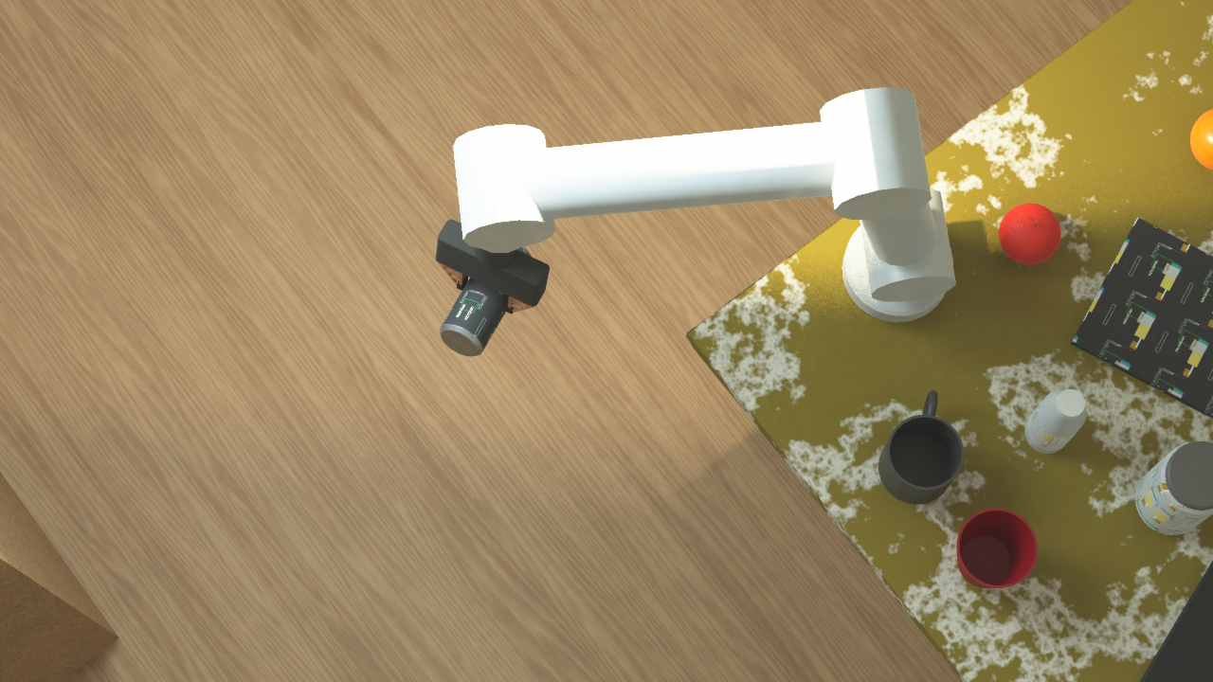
- camera to the bottle near x=1056, y=421 distance pls
In centimetres, please.
- About 250 centimetres from the camera.
- How much distance separates the camera from the cup near x=996, y=548 in centimetres?
- 258 centimetres or so.
- Which of these is closer to the viewer: the spot at x=609, y=121 or the mug near x=921, y=457?
- The mug near x=921, y=457 is in front.
- The spot at x=821, y=215 and the spot at x=1138, y=253: which is further from the camera?
- That would be the spot at x=821, y=215.
- Of the two, the jar near x=1178, y=490 and the spot at x=514, y=615, which is closest to the camera?
- the jar near x=1178, y=490
